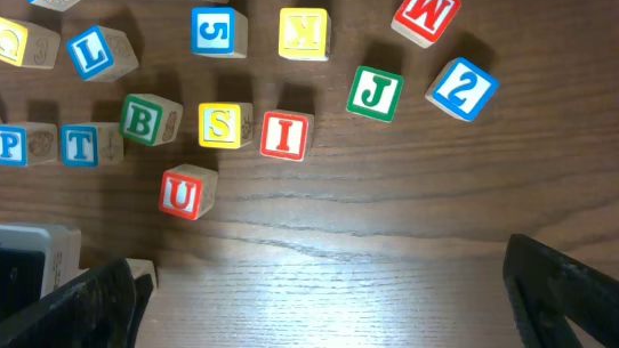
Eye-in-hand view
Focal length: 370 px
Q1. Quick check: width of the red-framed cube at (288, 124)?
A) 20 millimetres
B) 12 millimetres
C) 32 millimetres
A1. C

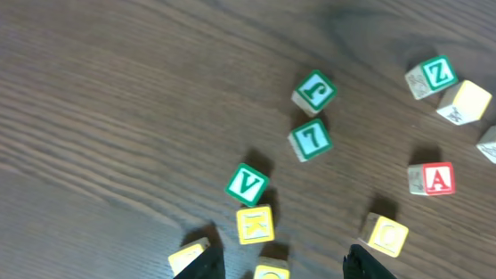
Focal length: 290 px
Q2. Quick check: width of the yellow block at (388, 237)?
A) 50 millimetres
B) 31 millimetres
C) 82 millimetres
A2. B

